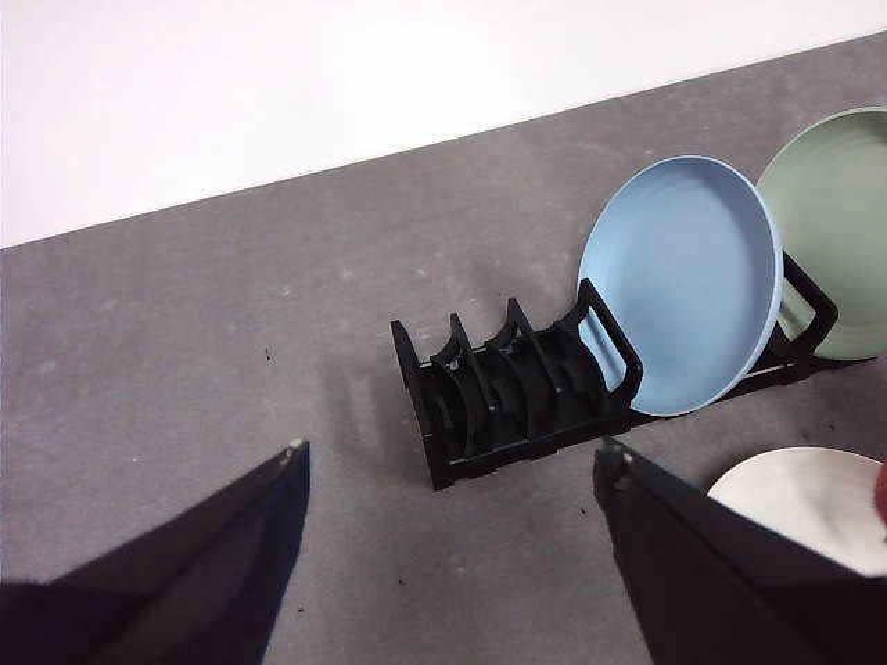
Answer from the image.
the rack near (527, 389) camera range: 21.0 inches
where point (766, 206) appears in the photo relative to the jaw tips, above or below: above
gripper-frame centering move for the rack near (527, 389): 2.4 inches right, then 6.3 inches down
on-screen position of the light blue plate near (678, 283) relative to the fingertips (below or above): above
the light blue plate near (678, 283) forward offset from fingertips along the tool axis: 14.8 inches
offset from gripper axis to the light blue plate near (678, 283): 7.1 inches right, then 2.7 inches down
